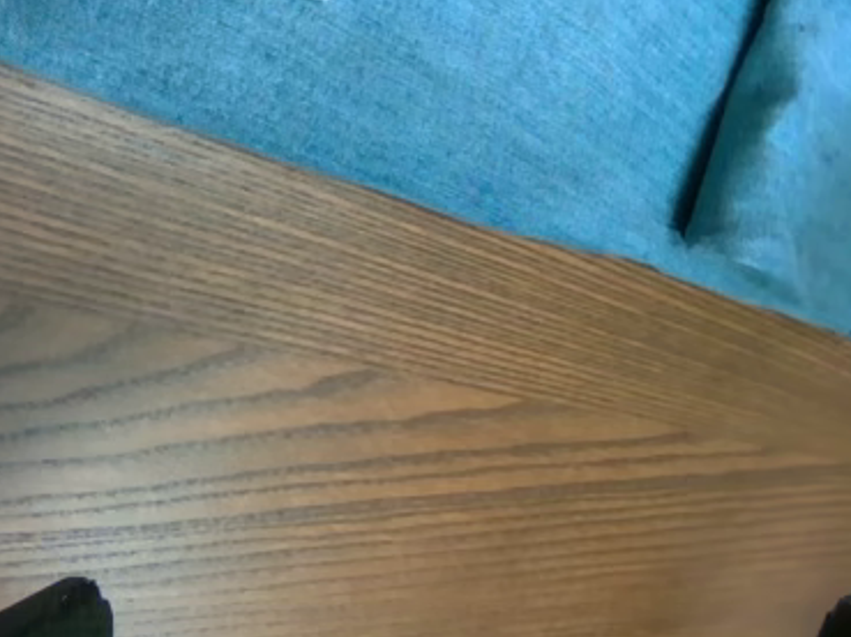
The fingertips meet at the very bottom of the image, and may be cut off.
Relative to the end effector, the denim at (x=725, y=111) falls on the right.
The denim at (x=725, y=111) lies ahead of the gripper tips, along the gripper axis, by 23.8 cm.
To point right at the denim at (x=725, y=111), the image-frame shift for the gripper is up.
